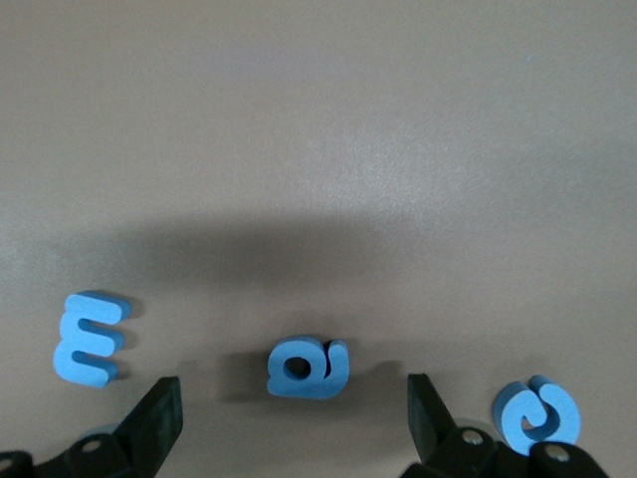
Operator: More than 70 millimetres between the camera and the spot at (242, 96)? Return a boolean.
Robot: true
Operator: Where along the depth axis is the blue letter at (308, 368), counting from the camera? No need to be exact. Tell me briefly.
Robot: 163 millimetres.
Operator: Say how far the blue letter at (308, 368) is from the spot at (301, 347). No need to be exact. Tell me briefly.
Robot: Somewhere around 13 millimetres.
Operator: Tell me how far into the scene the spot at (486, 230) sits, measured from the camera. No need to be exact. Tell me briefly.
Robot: The depth is 159 millimetres.
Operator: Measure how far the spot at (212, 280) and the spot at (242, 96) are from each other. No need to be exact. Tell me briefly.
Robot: Around 77 millimetres, point to point.
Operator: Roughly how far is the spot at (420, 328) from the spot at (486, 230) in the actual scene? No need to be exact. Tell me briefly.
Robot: I get 49 millimetres.
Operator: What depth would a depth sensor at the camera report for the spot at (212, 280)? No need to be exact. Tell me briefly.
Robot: 162 millimetres.
